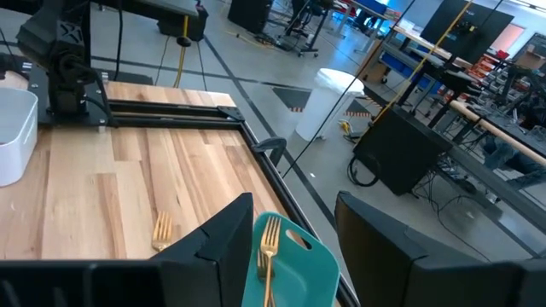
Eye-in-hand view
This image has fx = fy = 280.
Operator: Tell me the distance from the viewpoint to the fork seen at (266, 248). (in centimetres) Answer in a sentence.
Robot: The estimated depth of the fork seen at (266, 248) from the camera is 41.6 centimetres.
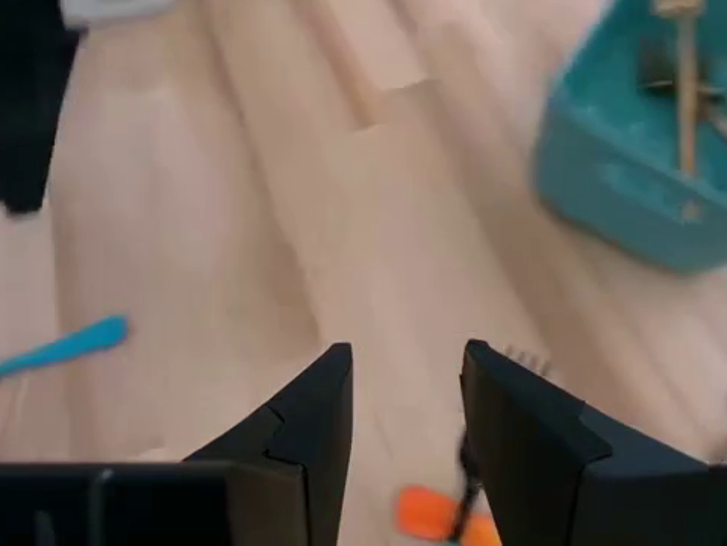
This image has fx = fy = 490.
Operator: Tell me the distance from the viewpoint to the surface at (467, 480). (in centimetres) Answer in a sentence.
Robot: The estimated depth of the surface at (467, 480) from the camera is 23.4 centimetres.
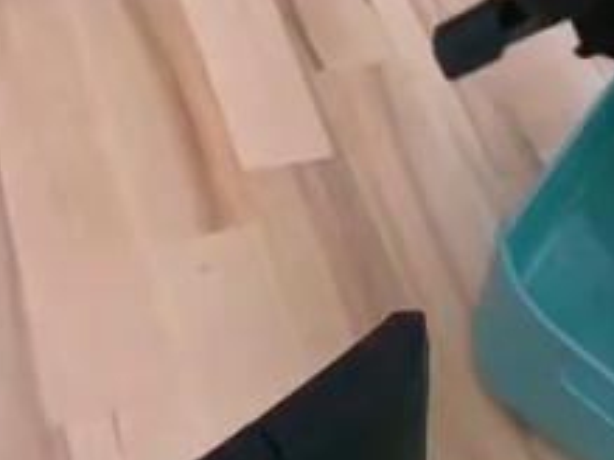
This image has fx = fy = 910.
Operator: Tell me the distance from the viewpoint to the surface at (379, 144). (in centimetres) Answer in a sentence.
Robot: The estimated depth of the surface at (379, 144) from the camera is 42.1 centimetres.
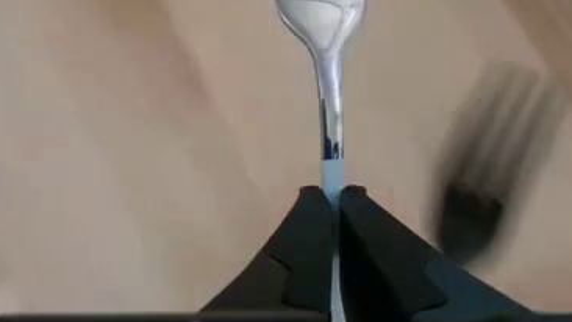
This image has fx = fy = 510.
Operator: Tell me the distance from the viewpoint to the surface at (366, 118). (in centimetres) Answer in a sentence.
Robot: The estimated depth of the surface at (366, 118) from the camera is 17.8 centimetres.
